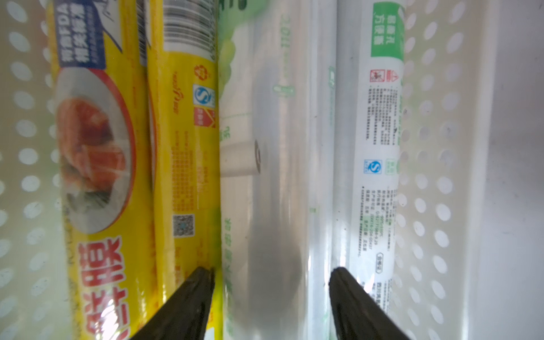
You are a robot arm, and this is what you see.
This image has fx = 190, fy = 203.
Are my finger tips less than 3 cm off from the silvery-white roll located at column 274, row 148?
No
